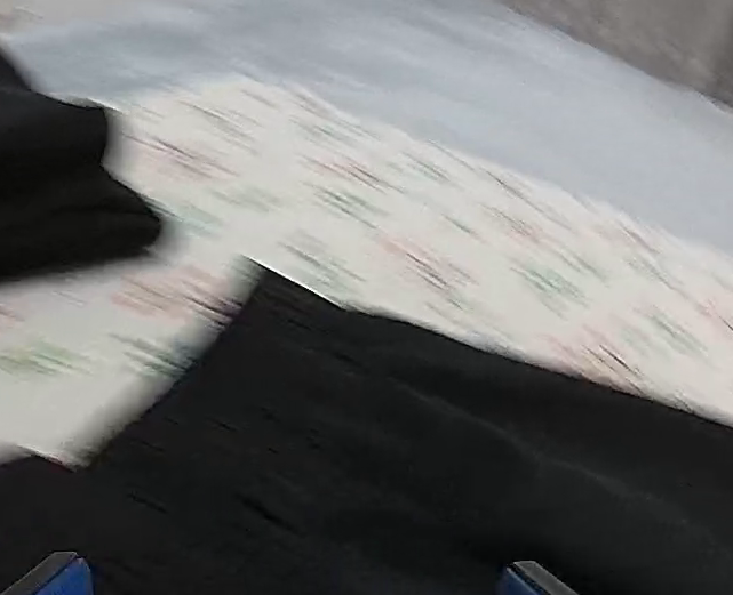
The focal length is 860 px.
> Distance, pixel [313, 481] to pixel [560, 54]? In millimeters, please.
1025mm
> Find which of pixel [143, 417] and pixel [692, 123] lies farther from the camera.
Pixel [692, 123]
> Out of pixel [560, 54] and pixel [614, 400], which is closer in?
Pixel [614, 400]
> Pick the farther one: pixel [313, 481] or pixel [117, 361].
Pixel [117, 361]
> Estimate how far pixel [234, 416] lies from pixel [614, 400] in the physical scene. In millimeters, please.
166mm
